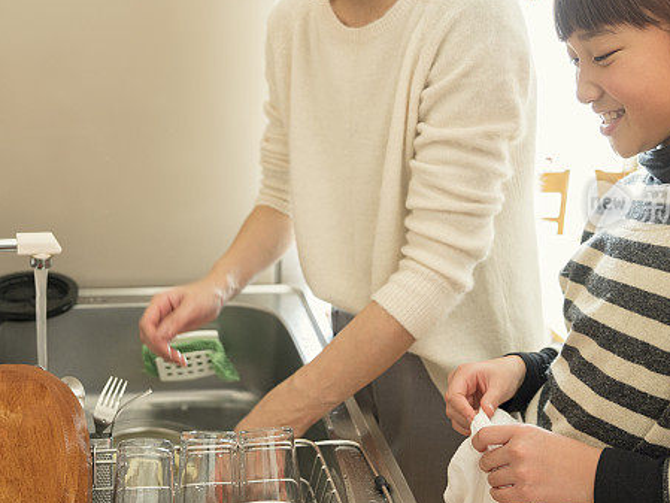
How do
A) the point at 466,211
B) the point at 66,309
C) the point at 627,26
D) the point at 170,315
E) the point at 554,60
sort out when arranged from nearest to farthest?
the point at 627,26 → the point at 466,211 → the point at 170,315 → the point at 66,309 → the point at 554,60

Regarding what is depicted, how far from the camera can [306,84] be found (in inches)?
44.0

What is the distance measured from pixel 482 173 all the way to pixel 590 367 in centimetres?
26

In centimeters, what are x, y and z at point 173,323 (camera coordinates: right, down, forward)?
(-22, 10, 112)

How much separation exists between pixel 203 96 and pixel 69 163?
0.94ft

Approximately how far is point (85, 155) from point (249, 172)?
1.04 feet

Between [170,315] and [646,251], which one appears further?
[170,315]

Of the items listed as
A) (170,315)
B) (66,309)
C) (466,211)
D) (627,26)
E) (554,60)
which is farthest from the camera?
(554,60)

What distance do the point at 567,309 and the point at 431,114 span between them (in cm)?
28

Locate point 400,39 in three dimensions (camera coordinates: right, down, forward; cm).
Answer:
(8, -26, 99)

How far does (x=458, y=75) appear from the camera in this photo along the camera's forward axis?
91 cm

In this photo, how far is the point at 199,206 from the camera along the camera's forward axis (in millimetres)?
1614

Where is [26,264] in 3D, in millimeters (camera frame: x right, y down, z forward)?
(-584, 25, 1526)

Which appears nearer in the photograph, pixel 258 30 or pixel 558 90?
pixel 258 30

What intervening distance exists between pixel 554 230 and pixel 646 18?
178 cm

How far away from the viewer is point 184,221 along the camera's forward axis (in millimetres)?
1619

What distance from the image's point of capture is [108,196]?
5.17 feet

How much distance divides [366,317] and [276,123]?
0.42m

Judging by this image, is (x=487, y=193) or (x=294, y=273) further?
(x=294, y=273)

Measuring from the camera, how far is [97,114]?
1.53 meters

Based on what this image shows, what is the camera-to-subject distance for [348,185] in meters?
1.09

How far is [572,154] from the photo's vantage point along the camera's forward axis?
2.32 m

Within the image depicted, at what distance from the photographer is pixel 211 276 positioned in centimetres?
118
